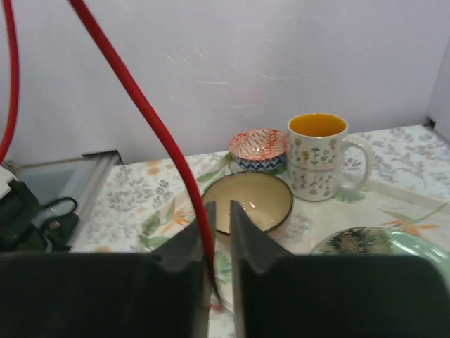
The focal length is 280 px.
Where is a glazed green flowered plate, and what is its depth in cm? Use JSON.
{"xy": [375, 241], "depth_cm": 35.9}
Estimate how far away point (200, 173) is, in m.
0.573
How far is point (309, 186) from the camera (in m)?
0.431
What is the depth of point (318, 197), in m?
0.440
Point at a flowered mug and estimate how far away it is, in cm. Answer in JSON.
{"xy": [318, 139], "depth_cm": 38.2}
